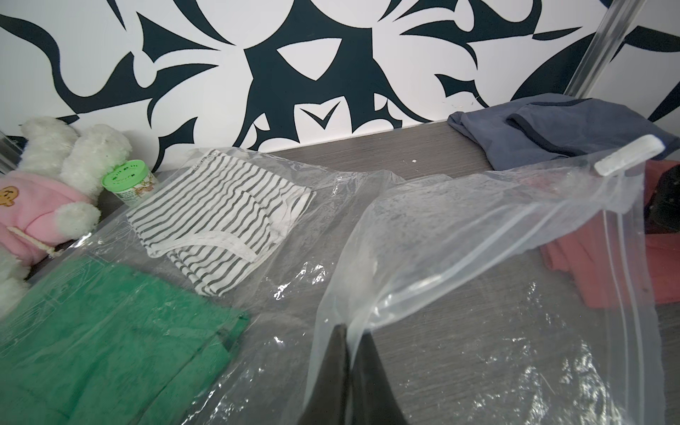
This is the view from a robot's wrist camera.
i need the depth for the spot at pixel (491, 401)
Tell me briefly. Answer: In camera coordinates, the spot at pixel (491, 401) has a depth of 21.8 cm.
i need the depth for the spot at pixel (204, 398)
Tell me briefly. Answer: In camera coordinates, the spot at pixel (204, 398) has a depth of 23.6 cm.
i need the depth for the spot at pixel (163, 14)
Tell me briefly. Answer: In camera coordinates, the spot at pixel (163, 14) has a depth of 36.7 cm.
